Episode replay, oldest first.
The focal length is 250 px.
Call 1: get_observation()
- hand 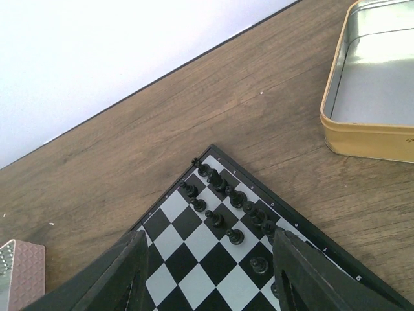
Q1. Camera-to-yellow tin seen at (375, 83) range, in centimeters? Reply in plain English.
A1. It's roughly 29.8 centimetres from the lens.

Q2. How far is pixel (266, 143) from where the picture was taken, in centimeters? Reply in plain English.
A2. The depth is 32.7 centimetres.

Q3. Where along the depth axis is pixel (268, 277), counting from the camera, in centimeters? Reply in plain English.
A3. Its depth is about 23.2 centimetres.

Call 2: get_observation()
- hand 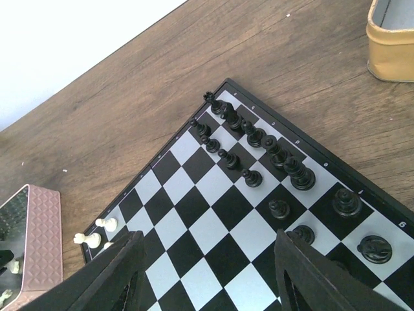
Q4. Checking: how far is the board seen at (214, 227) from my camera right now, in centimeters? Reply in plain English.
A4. I'd estimate 23.5 centimetres.

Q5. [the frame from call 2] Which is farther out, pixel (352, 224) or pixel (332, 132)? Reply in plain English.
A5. Pixel (332, 132) lies farther out.

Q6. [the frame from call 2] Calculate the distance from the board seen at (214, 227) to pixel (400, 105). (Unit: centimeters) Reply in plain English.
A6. 19.0 centimetres

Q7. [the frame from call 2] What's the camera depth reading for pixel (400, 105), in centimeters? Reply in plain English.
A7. Pixel (400, 105) sits about 20.7 centimetres away.

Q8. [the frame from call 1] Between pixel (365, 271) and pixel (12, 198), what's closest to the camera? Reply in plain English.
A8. It looks like pixel (365, 271) is nearer.

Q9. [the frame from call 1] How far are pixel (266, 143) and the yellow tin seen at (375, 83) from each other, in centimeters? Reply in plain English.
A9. About 14.6 centimetres, straight-line.

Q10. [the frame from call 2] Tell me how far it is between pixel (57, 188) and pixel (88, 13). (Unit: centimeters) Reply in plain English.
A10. About 33.3 centimetres, straight-line.

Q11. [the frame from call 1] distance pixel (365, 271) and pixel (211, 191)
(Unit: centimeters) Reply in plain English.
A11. Approximately 17.0 centimetres.

